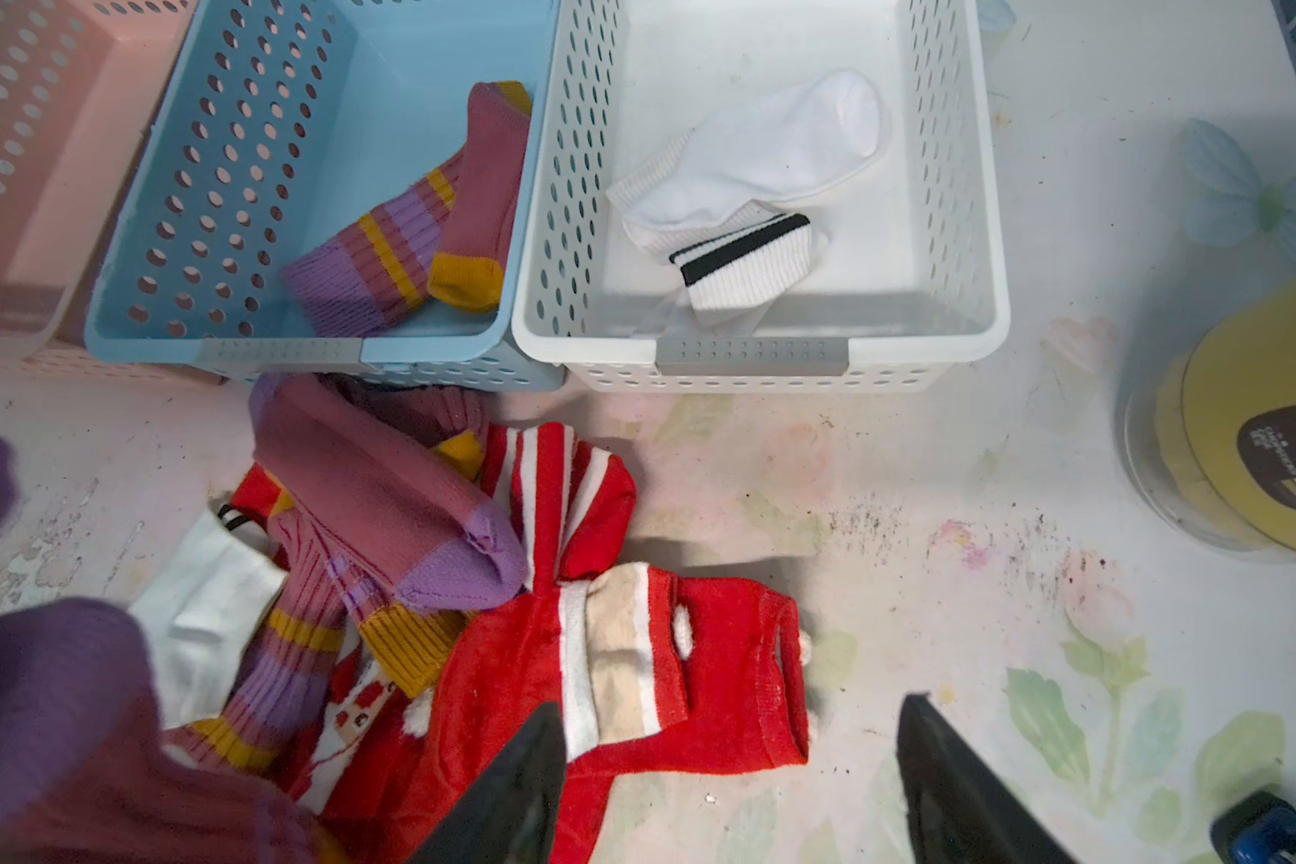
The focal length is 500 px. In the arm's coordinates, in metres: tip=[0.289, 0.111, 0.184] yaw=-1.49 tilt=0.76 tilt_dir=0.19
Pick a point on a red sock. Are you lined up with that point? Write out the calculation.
Red sock: pixel (695, 667)
Where the gripper would land if lowered straight down: (752, 642)
Offset right in the image ≈ -0.030 m
Offset up in the image ≈ -0.012 m
Image right, in the arm's axes = (cos(yaw), sin(yaw)) = (cos(-1.49), sin(-1.49)) = (0.081, -0.997)
Image up, in the arm's axes = (-sin(yaw), cos(yaw)) = (0.997, 0.081)
Move = offset right × image right + offset up × image up = -0.030 × (0.081, -0.997) + (-0.012) × (0.997, 0.081) = (-0.014, 0.029) m
Goal = tip + move = (0.289, 0.111) + (-0.014, 0.029) = (0.275, 0.140) m
Length of the move = √((-0.014)² + 0.029²) = 0.032 m
Lined up (within 0.02 m)? 0.032 ≥ 0.02, so no
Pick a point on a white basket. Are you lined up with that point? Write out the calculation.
White basket: pixel (958, 200)
Where the gripper would land if lowered straight down: (752, 642)
Offset right in the image ≈ 0.105 m
Offset up in the image ≈ 0.198 m
Image right, in the arm's axes = (cos(yaw), sin(yaw)) = (cos(-1.49), sin(-1.49)) = (0.081, -0.997)
Image up, in the arm's axes = (-sin(yaw), cos(yaw)) = (0.997, 0.081)
Move = offset right × image right + offset up × image up = 0.105 × (0.081, -0.997) + 0.198 × (0.997, 0.081) = (0.206, -0.089) m
Goal = tip + move = (0.289, 0.111) + (0.206, -0.089) = (0.495, 0.022) m
Length of the move = √(0.206² + (-0.089)²) = 0.224 m
Lined up (within 0.02 m)? 0.224 ≥ 0.02, so no
